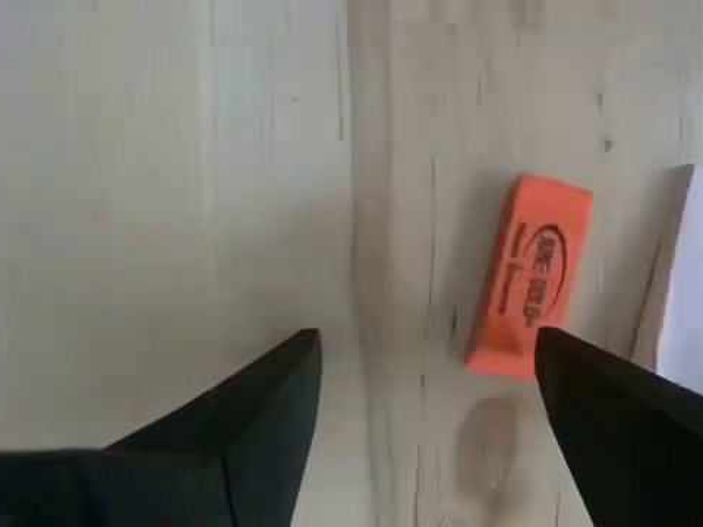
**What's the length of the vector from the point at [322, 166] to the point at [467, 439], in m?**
0.068 meters

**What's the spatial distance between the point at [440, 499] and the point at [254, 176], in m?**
0.081 meters

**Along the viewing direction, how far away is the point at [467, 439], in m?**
0.105 meters

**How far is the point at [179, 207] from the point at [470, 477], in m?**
0.086 meters

